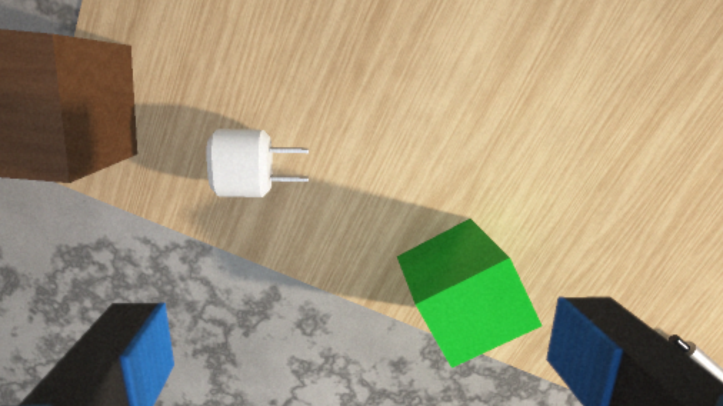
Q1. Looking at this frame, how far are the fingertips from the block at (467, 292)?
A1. 78 mm

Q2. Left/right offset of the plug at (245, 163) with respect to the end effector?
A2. left: 43 mm

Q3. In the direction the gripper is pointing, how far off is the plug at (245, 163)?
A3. 85 mm

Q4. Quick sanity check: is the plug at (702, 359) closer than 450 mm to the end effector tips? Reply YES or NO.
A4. YES

